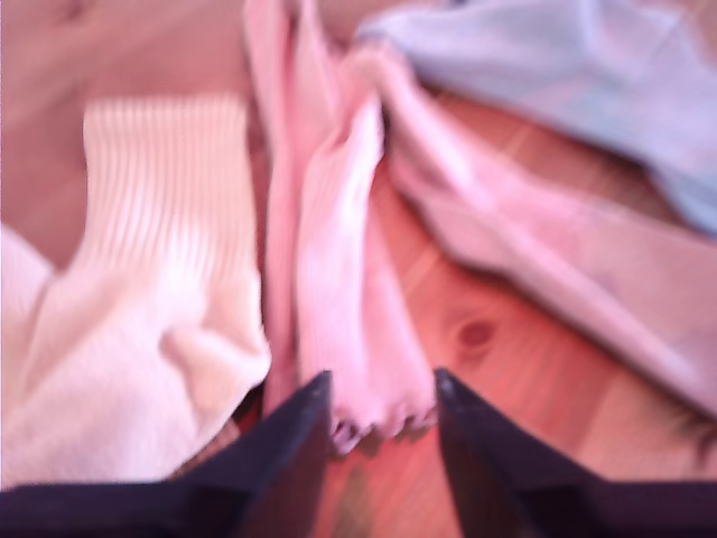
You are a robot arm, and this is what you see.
less depth (the surface at (690, 212) vs the surface at (132, 345)) ... The surface at (132, 345).
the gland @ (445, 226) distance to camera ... Not in the image.
camera range to the light blue sock @ (583, 79) ... 0.261 m.
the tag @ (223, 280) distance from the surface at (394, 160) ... No tag in this image.
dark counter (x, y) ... Can't see any dark counter.
